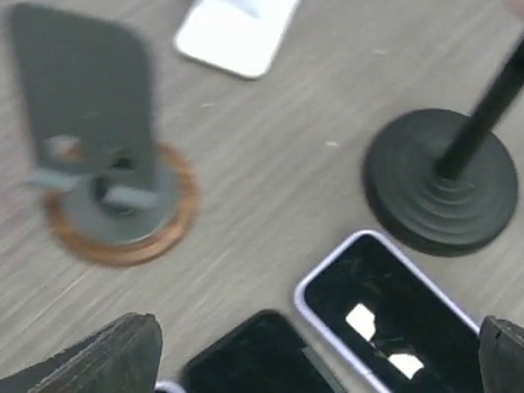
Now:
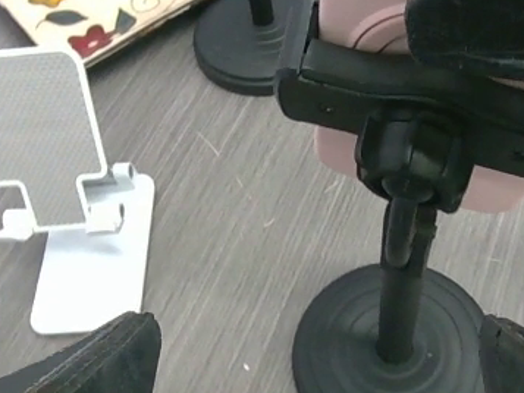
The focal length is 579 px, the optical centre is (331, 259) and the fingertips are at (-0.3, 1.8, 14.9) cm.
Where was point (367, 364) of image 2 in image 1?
[425, 171]
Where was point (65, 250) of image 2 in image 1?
out of view
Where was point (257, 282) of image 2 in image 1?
[358, 89]
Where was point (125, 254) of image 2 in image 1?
[265, 23]
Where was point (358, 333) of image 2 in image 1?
[426, 149]
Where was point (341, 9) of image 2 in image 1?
out of view
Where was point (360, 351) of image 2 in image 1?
[423, 161]
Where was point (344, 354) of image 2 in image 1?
[411, 157]
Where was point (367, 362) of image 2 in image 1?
[426, 170]
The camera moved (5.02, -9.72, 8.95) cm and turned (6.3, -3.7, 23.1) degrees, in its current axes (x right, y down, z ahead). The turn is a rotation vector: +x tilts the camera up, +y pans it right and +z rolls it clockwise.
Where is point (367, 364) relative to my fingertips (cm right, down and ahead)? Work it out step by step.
Match in image 1: (425, 171)
Lens distortion: small
With the camera's turn undone = (425, 171) rotated by (-6.3, 3.7, -23.1) degrees = (432, 196)
Disparity in y = 196 − 364 = -168 px
Pixels from centre = 196 − 259 = -63 px
Depth = (focal length × move down − pixels from centre × move ahead) ÷ disparity = (579 × (-9.72) − (-63) × 8.95) ÷ (-168) = (-5627.88 − (-563.85)) ÷ (-168) = -5064.03 ÷ (-168) = 30.1 cm
Right of the camera = (x − centre x) × depth ÷ focal length = (367 − 331) × 30.1 ÷ 579 = 1.9 cm
Down from the camera = (y − centre y) × depth ÷ focal length = (364 − 259) × 30.1 ÷ 579 = 5.5 cm
Offset = (right, down, depth) − fingertips = (1.9, 5.5, 30.1) − (-0.3, 1.8, 14.9) = (2.2, 3.7, 15.2) cm
Would the fingertips close on that exact spot? no
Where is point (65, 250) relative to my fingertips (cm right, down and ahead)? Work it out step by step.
Match in image 1: out of view, so can't triangulate
Depth by eye ≈ 35.6 cm
Right of the camera ≈ -16.5 cm
Down from the camera ≈ -0.6 cm
Offset = (right, down, depth) − fingertips = (-16.5, -0.6, 35.6) − (-0.3, 1.8, 14.9) = (-16.2, -2.4, 20.7) cm
Would the fingertips close on that exact spot? no
